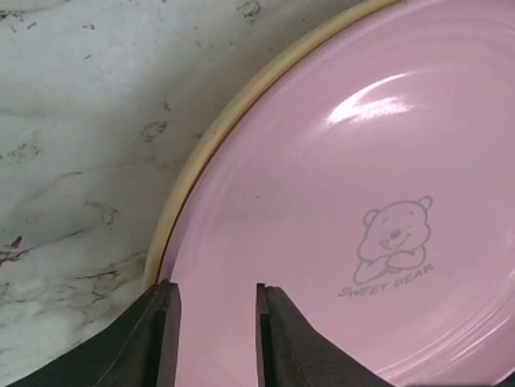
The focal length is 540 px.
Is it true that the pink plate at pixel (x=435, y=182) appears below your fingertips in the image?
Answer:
No
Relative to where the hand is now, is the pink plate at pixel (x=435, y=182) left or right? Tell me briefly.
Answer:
Right!
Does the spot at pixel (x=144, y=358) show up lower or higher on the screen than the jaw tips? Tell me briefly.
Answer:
The spot at pixel (x=144, y=358) is lower in the picture.
